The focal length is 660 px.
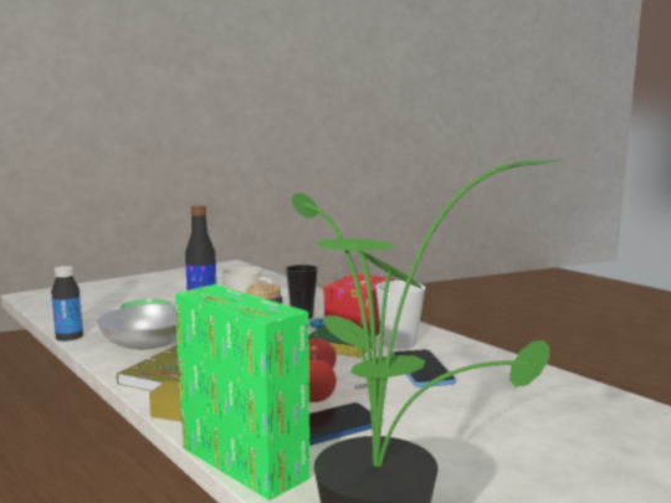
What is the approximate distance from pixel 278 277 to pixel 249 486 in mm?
986

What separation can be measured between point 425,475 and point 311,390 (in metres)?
0.381

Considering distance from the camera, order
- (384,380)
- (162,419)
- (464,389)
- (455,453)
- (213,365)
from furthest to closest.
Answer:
(464,389), (162,419), (455,453), (213,365), (384,380)

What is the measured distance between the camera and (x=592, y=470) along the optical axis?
0.783 metres

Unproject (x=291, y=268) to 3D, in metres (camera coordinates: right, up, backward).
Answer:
(-0.091, -0.038, -1.385)

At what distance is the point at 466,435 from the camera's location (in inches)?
34.37

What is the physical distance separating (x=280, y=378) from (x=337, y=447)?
11.1 centimetres

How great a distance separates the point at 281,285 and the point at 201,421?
33.41 inches

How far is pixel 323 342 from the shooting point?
1063 millimetres

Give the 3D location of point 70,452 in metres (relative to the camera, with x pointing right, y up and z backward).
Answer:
(-1.029, -0.787, -2.635)

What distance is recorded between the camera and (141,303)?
1407 mm

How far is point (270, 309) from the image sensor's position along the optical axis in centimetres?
73.7

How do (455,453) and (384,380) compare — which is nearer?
(384,380)

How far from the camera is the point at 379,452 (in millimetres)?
602

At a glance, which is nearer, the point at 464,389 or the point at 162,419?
the point at 162,419

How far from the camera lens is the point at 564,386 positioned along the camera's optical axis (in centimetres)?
102.5

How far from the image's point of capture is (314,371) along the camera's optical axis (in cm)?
95.5
